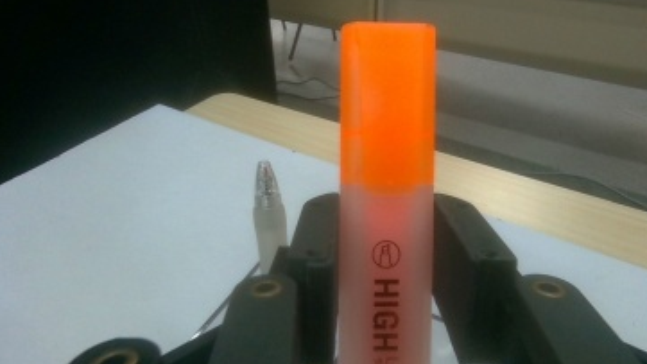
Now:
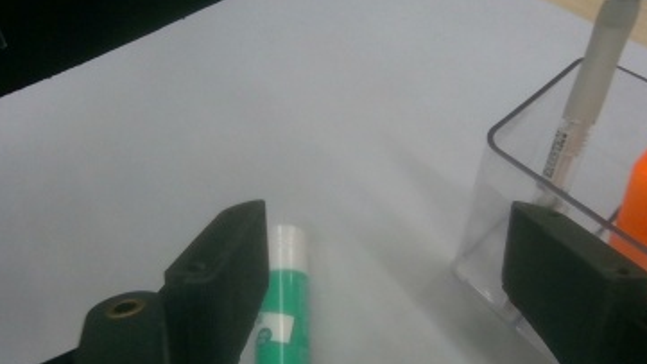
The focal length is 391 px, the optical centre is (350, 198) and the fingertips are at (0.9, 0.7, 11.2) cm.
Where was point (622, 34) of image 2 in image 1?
[280, 233]
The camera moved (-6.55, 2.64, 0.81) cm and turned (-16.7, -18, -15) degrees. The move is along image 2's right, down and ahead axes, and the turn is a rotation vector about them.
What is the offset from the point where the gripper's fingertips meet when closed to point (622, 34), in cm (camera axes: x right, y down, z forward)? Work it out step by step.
Match in image 1: (280, 233)
Lens distortion: small
Corrected for the turn = (280, 233) rotated by (16.7, 18, 15) degrees = (412, 115)
Parallax in x = 412 - 622 = -210 px
Pixels from centre = 412 - 350 = 62 px
Depth = (focal length · move right - pixels from centre · move ahead) / parallax = (391 · (-6.55) - 62 · 0.81) / (-210) = (-2561.05 - 50.22) / (-210) = -2611.27 / (-210) = 12.4 cm
Right of the camera = (x - centre x) · depth / focal length = (622 - 350) · 12.4 / 391 = 8.6 cm
Down from the camera = (y - centre y) · depth / focal length = (34 - 198) · 12.4 / 391 = -5.2 cm
Offset = (right, down, depth) - fingertips = (8.6, -5.2, 12.4) - (0.9, 0.7, 11.2) = (7.7, -5.9, 1.2) cm
If I closed now, would that point be between the fingertips? no
